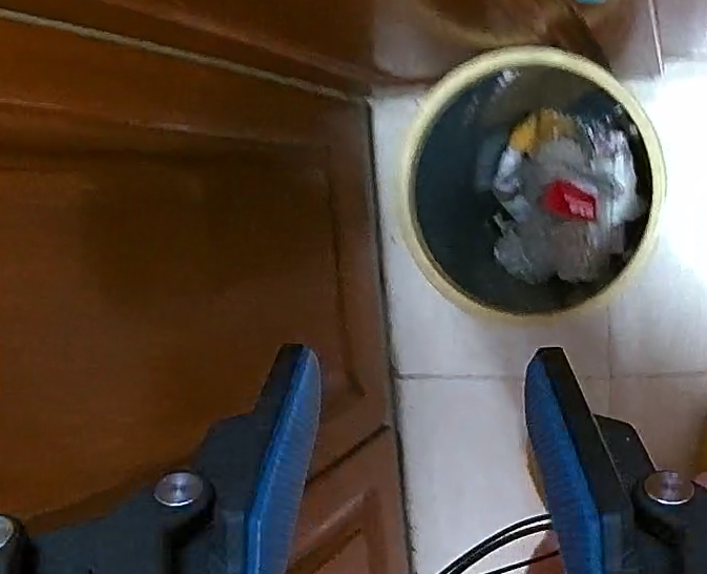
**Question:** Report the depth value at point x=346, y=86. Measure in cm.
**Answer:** roughly 71.8 centimeters

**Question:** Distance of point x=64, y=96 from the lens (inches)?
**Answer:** roughly 15.6 inches

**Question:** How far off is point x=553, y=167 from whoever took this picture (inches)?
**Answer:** roughly 25.8 inches

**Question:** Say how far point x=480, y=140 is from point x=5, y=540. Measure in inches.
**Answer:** roughly 25.8 inches

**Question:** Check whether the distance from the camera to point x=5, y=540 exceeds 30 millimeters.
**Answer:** yep

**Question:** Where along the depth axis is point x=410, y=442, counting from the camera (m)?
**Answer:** roughly 0.846 meters

